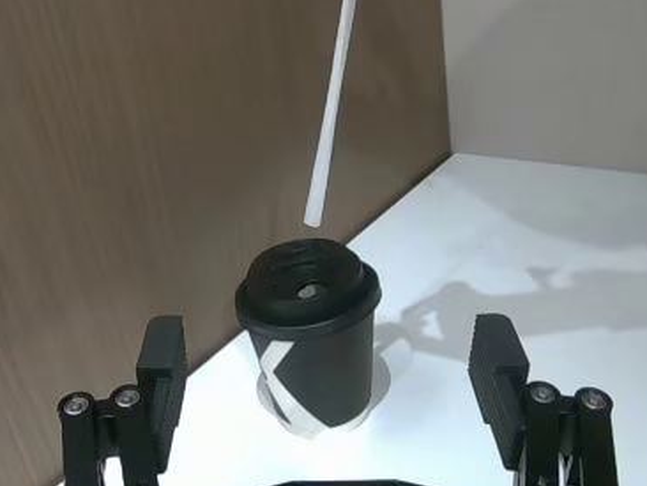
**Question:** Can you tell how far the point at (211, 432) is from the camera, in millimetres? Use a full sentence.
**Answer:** The point at (211, 432) appears at a camera distance of 478 millimetres.

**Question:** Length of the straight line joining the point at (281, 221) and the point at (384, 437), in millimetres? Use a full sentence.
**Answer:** The distance of the point at (281, 221) from the point at (384, 437) is about 222 millimetres.

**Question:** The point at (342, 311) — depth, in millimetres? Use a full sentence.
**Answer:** The depth of the point at (342, 311) is 407 millimetres.

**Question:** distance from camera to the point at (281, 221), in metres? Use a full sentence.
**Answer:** From the lens, the point at (281, 221) is about 0.607 metres away.

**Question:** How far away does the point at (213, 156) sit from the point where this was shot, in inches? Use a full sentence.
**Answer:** The distance from the camera to the point at (213, 156) is 20.5 inches.

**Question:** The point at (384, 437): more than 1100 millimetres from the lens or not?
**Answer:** no

